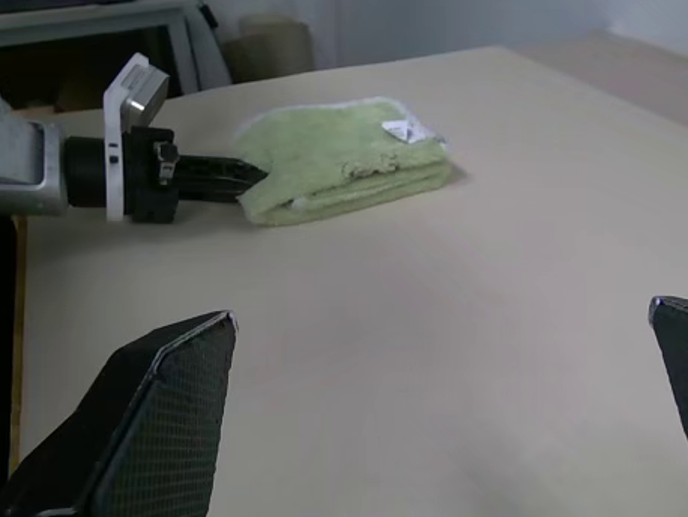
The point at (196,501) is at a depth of 3.1 inches.
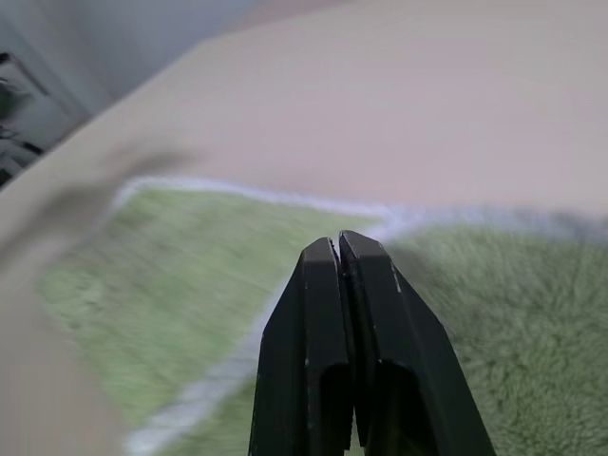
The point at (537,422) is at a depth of 3.4 inches.
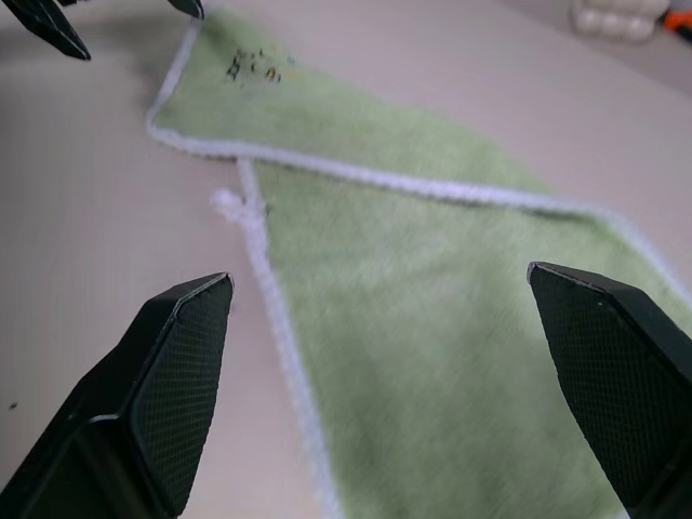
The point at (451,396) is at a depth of 7.3 inches.
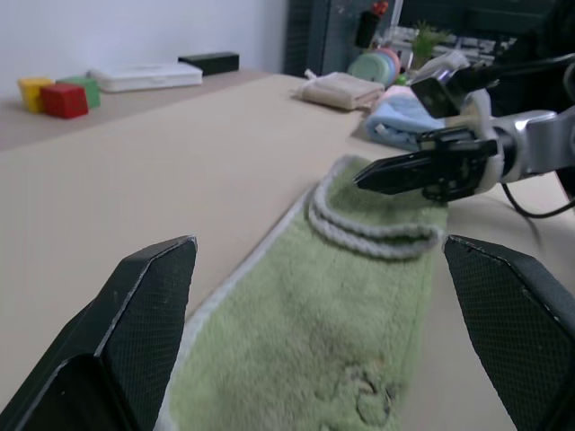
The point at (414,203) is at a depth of 12.8 inches.
